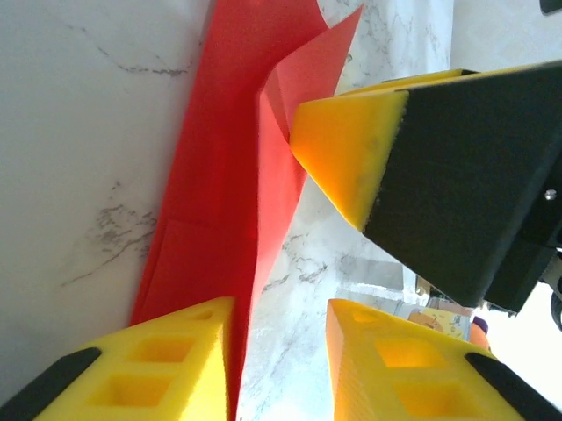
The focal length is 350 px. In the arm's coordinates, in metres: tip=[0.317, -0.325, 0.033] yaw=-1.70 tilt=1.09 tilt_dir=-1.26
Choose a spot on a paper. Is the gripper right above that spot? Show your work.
Paper: at (228, 175)
Spot straight below the gripper: (251, 307)
Offset right in the image ≈ 0.000 m
Offset up in the image ≈ 0.038 m
Image right, in the arm's axes = (cos(yaw), sin(yaw)) = (cos(-1.70), sin(-1.70)) = (-0.129, -0.992)
Image up, in the arm's axes = (-sin(yaw), cos(yaw)) = (0.992, -0.129)
Move = offset right × image right + offset up × image up = 0.000 × (-0.129, -0.992) + 0.038 × (0.992, -0.129) = (0.038, -0.005) m
Goal = tip + move = (0.317, -0.325) + (0.038, -0.005) = (0.355, -0.330) m
Distance to move = √(0.038² + (-0.005)²) = 0.038 m
Lined up (within 0.02 m)? 0.038 ≥ 0.02, so no
